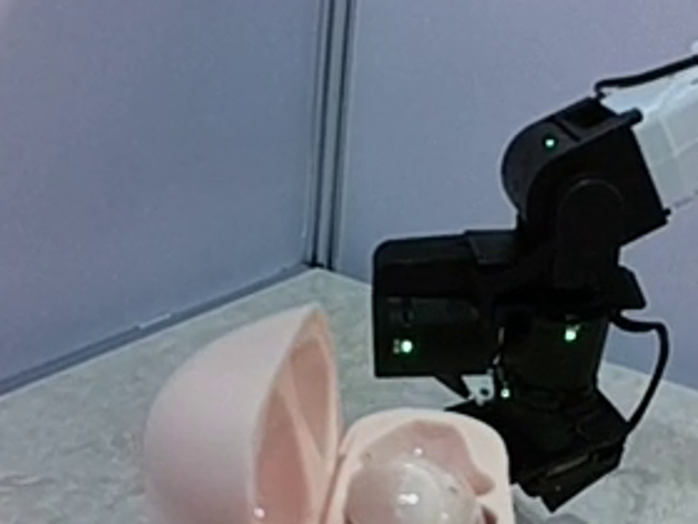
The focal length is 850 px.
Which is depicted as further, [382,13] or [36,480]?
[382,13]

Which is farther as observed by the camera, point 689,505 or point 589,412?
point 689,505

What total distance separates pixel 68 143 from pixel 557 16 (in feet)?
1.662

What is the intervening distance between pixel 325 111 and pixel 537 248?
0.664 m

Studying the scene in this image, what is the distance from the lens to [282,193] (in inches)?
39.69

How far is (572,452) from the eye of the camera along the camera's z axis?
467 mm

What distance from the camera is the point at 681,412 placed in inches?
29.13

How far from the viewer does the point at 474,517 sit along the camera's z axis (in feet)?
0.265

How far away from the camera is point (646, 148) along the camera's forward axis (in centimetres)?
38.3

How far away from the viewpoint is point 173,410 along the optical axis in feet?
0.267

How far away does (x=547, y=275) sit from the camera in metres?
0.402

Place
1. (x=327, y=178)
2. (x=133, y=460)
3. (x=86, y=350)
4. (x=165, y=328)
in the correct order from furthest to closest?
(x=327, y=178) → (x=165, y=328) → (x=86, y=350) → (x=133, y=460)

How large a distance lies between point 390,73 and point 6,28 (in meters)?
0.478

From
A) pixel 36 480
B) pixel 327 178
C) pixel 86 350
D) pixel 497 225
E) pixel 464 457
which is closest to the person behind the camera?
pixel 464 457

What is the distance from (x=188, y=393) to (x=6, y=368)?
2.348 ft

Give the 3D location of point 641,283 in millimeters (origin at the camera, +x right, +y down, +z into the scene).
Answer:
(309, 23, 861)

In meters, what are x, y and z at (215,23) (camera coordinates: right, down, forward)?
(-0.139, -0.244, 0.844)

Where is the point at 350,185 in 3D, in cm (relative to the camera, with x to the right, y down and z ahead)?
(0.1, -9.5, 106.1)

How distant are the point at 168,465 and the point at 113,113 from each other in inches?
28.87

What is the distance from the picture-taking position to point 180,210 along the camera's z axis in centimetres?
87.4

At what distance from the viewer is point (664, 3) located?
0.776m

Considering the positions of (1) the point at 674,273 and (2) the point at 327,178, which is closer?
(1) the point at 674,273

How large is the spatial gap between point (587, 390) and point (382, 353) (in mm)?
121
